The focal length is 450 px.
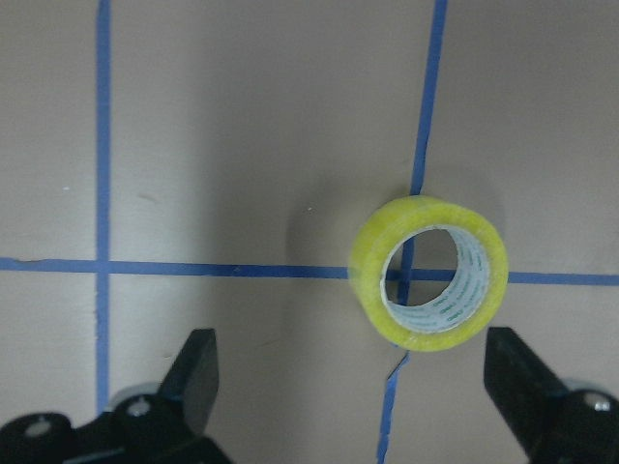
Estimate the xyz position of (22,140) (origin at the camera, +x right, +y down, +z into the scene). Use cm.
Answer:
(-20.4, -6.6, 31.6)

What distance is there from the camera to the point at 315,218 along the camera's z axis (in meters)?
0.35

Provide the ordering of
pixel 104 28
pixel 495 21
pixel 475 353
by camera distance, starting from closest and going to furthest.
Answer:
pixel 104 28
pixel 495 21
pixel 475 353

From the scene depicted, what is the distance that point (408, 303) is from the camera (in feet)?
1.21

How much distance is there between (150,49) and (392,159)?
0.636 feet

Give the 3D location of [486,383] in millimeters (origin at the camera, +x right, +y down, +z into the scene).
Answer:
(55, 47, 141)

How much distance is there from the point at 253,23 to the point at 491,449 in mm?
404

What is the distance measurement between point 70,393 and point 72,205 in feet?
0.48

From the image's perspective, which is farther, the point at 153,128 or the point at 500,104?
the point at 500,104

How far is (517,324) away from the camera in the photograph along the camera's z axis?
38.2cm

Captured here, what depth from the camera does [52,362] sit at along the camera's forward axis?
1.119ft

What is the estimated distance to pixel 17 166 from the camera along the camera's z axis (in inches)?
12.52

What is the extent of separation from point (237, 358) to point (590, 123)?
344mm

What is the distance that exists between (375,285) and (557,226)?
0.590 feet

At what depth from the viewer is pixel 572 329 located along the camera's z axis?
15.32 inches

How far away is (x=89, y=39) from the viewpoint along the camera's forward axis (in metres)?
0.31

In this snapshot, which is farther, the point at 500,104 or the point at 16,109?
the point at 500,104

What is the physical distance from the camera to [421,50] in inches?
13.46

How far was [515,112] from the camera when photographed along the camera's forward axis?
35.7cm

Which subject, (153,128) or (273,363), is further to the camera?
(273,363)

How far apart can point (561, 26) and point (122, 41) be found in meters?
0.33

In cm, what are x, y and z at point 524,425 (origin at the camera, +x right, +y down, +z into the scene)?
(5.5, 5.0, 11.6)

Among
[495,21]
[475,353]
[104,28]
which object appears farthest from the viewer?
[475,353]
